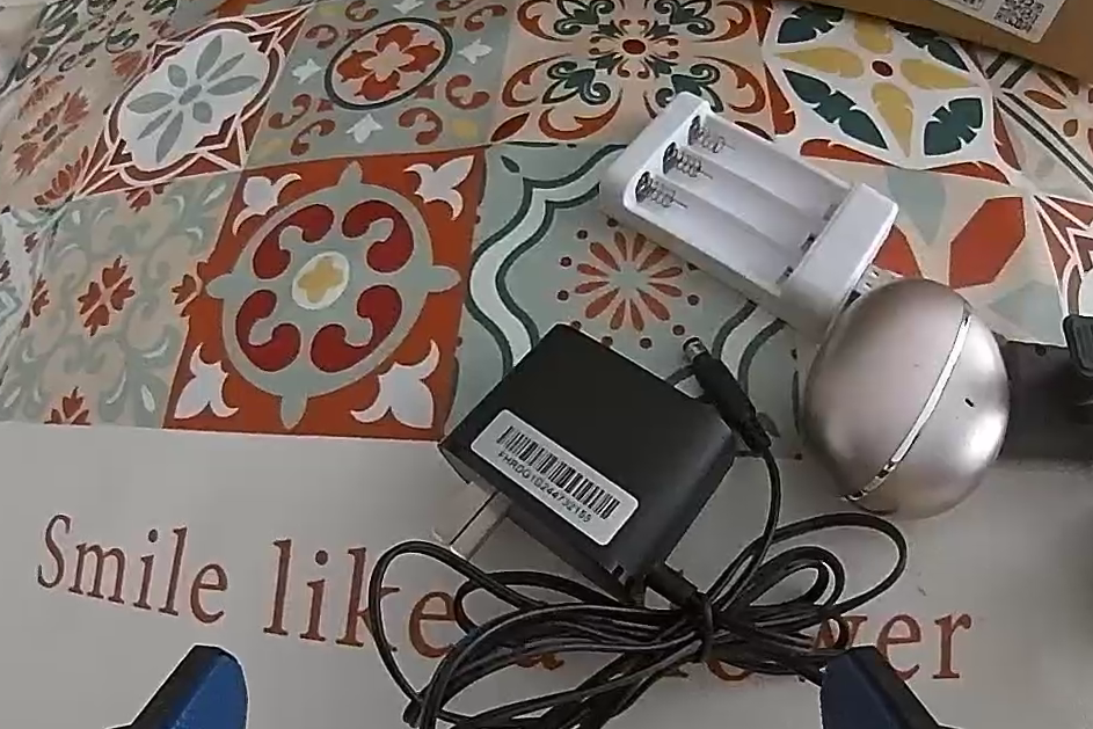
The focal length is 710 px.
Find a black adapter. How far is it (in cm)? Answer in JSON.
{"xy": [602, 457], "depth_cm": 14.9}
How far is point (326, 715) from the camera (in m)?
0.171
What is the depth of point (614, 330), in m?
0.192
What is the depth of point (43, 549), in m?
0.198
